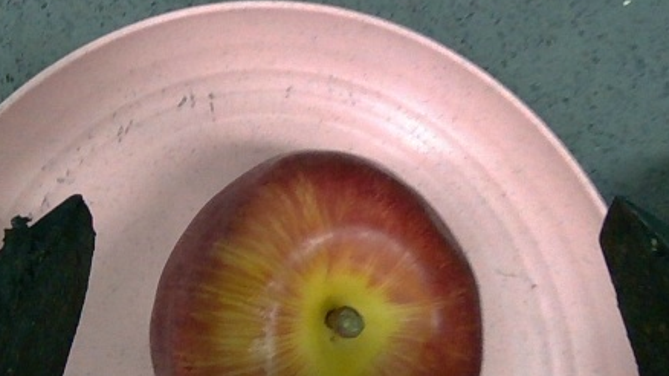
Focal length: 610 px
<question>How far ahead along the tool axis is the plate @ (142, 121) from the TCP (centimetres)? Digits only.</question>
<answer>9</answer>
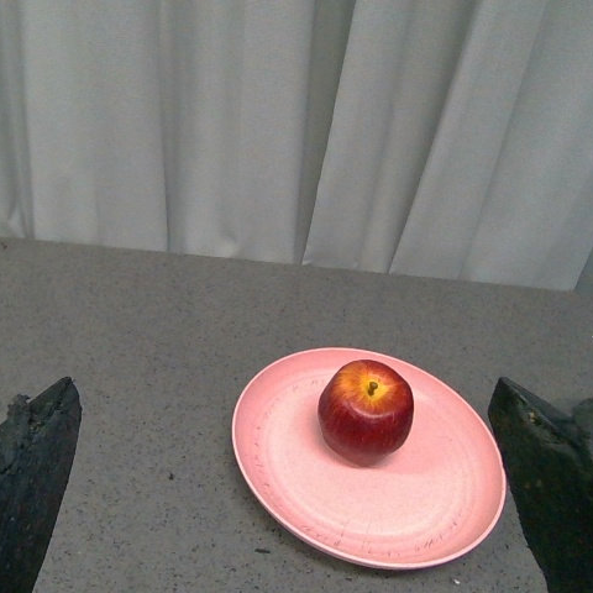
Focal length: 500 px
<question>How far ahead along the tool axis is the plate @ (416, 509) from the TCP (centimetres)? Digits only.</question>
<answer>18</answer>
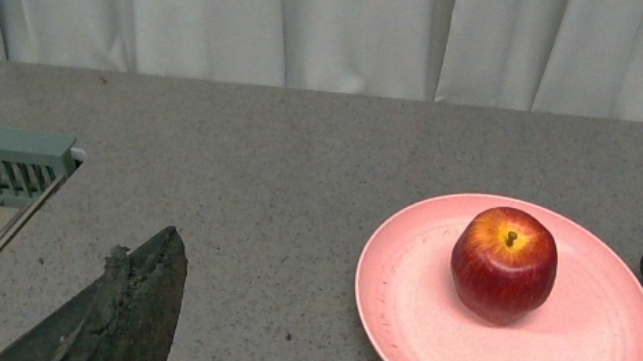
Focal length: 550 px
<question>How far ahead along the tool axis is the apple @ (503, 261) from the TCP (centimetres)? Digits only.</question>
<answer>22</answer>
